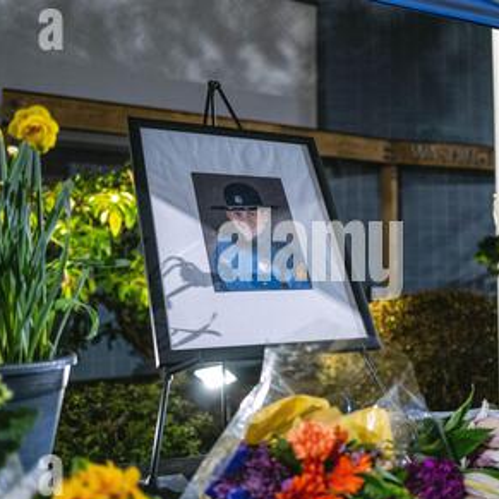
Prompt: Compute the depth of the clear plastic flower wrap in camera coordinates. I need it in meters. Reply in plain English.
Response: The clear plastic flower wrap has a depth from the camera of 1.60 meters.

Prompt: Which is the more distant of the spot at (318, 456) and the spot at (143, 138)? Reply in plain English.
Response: When the spot at (318, 456) and the spot at (143, 138) are compared by camera distance, the farther is the spot at (143, 138).

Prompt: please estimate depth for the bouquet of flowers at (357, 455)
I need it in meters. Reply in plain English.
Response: The distance between the lens and the bouquet of flowers at (357, 455) is 1.49 meters.

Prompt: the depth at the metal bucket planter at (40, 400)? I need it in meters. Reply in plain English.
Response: Measured from the camera, the metal bucket planter at (40, 400) is 1.59 meters away.

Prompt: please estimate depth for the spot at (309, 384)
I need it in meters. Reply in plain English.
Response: Measured from the camera, the spot at (309, 384) is 1.66 meters away.

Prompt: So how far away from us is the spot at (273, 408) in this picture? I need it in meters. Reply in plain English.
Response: The depth of the spot at (273, 408) is 1.59 meters.

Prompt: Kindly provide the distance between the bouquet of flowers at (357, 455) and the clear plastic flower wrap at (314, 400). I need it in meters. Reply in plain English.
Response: The Euclidean distance from the bouquet of flowers at (357, 455) to the clear plastic flower wrap at (314, 400) measures 0.14 meters.

